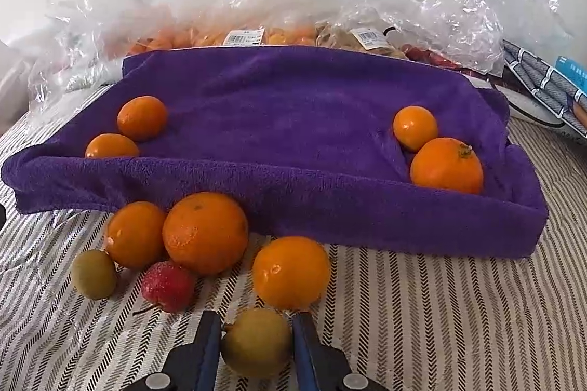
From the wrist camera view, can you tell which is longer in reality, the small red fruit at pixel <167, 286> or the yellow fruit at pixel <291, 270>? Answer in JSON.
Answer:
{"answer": "yellow fruit"}
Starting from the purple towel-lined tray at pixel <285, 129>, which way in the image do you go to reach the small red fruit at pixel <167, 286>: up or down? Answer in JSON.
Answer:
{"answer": "down"}
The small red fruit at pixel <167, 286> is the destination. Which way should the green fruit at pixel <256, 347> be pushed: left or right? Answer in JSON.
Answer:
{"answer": "left"}
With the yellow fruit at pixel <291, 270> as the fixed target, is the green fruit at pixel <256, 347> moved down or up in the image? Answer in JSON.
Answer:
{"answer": "up"}
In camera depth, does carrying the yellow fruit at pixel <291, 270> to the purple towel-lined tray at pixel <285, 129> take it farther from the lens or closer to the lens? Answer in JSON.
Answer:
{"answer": "farther"}
